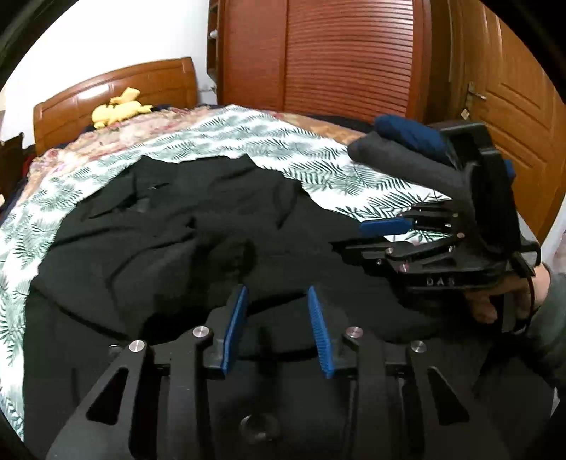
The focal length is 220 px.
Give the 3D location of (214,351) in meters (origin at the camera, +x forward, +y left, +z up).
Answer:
(0.068, 0.022, -0.039)

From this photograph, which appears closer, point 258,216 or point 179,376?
point 179,376

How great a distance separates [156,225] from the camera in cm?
27.7

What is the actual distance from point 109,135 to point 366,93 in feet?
4.446

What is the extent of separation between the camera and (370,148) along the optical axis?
0.414 metres

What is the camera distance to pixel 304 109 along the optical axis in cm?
90.3

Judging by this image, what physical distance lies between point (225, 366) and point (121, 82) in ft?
6.252

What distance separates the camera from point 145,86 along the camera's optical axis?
1148 mm

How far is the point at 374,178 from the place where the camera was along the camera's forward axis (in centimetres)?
41.6

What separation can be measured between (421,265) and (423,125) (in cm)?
39.5

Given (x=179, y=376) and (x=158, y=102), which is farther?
(x=158, y=102)

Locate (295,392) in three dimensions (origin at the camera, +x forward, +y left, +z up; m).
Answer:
(0.122, -0.012, -0.104)

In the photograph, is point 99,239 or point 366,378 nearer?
point 366,378

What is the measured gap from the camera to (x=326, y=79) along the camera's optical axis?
73.1 centimetres

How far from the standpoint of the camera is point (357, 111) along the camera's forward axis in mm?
707

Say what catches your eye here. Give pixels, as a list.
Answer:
- large black coat (212,241)

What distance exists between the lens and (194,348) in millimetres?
66

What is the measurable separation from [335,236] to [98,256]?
306 mm
